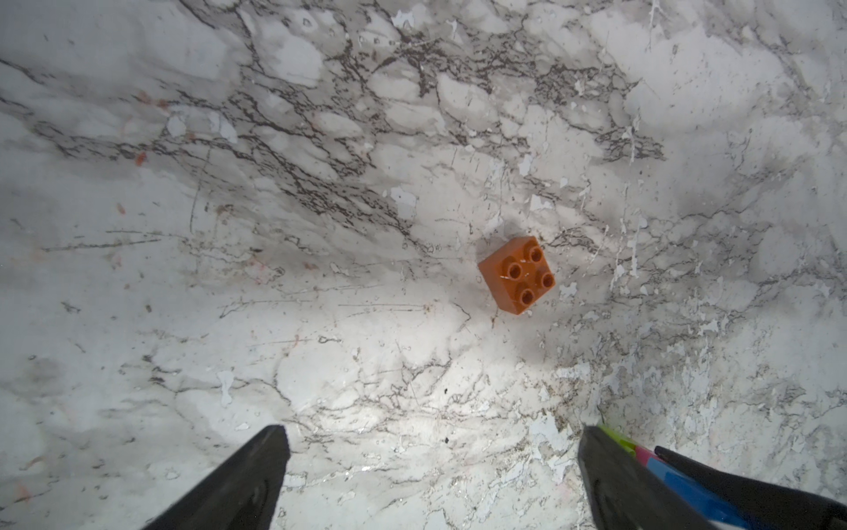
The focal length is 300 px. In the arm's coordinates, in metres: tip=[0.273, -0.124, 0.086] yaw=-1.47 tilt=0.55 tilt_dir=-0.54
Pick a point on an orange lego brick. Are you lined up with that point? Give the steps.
Orange lego brick: pixel (516, 269)
Where the gripper would land: (381, 362)
Error right in the picture ≈ 0.070 m
Error up in the picture ≈ 0.047 m
Picture right, in the arm's axes = (cos(yaw), sin(yaw)) = (cos(-1.47), sin(-1.47)) = (0.101, -0.995)
Picture up, in the arm's axes = (-sin(yaw), cos(yaw)) = (0.995, 0.101)
Move = error right × picture right + error up × picture up = 0.070 × (0.101, -0.995) + 0.047 × (0.995, 0.101) = (0.054, -0.065) m
Target = tip + move = (0.273, -0.124) + (0.054, -0.065) = (0.327, -0.189) m
Distance to move = √(0.054² + (-0.065)²) = 0.085 m
Lined up (within 0.02 m)? 0.085 ≥ 0.02, so no
